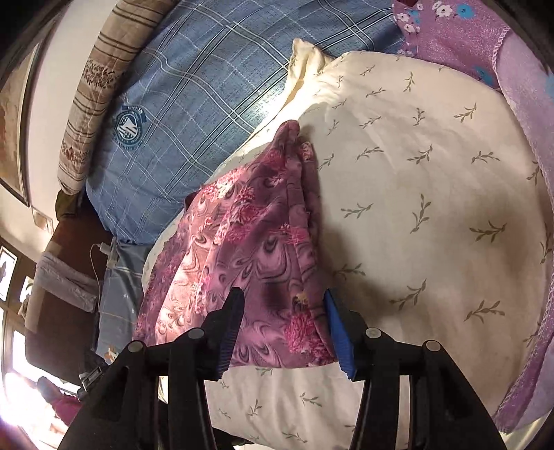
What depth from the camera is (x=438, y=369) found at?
0.050 meters

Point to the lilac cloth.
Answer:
(456,31)

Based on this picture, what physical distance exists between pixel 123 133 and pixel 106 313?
1.987 ft

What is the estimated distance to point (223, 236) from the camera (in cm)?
17.4

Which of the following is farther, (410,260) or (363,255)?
(363,255)

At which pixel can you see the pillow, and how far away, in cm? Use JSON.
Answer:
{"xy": [432, 190], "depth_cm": 11.7}

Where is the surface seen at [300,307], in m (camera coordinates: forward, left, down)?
(0.119, -0.012, 0.042)

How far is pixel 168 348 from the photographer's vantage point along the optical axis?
71mm

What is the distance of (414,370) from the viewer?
59 millimetres

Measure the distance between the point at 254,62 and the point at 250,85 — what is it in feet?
0.162

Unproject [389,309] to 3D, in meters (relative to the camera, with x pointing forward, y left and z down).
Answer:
(0.116, -0.069, 0.047)

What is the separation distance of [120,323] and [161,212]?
1.324 feet

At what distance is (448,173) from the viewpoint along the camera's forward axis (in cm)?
11.1

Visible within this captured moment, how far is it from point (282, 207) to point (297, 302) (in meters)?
0.079

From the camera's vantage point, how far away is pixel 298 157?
211 mm

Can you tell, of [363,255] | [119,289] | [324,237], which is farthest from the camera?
[119,289]

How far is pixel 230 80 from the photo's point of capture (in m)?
0.334

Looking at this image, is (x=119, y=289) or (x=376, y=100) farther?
(x=119, y=289)

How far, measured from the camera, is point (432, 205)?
11.5 centimetres
